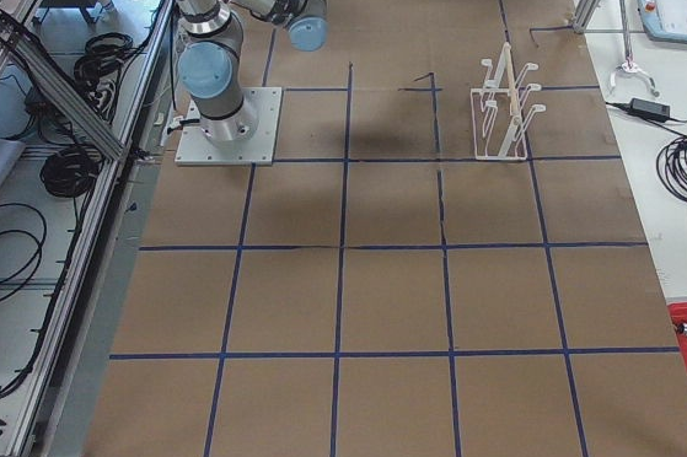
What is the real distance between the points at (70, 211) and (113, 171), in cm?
22.5
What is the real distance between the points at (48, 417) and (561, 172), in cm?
191.4
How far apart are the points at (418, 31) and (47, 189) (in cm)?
165.3
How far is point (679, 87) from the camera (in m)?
1.38
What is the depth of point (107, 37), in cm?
232.5
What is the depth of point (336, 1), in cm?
148.2
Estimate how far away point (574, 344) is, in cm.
94.4
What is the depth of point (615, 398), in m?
0.90
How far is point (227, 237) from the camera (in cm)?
107.3
